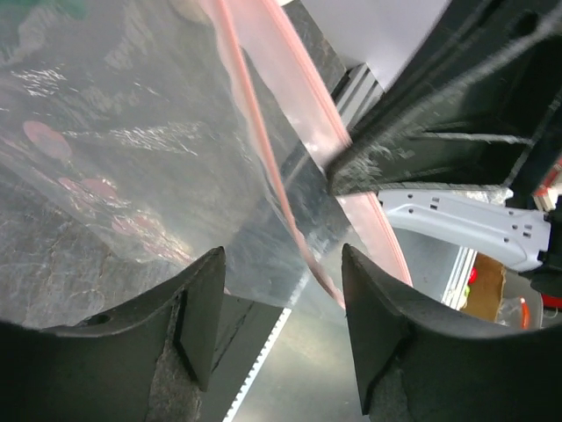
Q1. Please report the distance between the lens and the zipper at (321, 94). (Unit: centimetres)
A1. about 11.4 cm

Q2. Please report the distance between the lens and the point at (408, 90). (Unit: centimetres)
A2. about 12.3 cm

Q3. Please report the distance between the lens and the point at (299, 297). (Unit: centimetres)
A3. about 53.7 cm

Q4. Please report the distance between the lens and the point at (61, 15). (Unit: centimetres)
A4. about 35.1 cm

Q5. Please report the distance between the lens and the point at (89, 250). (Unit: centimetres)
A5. about 36.3 cm

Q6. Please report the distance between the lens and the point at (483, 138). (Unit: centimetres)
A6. about 13.1 cm

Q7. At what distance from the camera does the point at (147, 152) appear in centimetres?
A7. about 40.1 cm

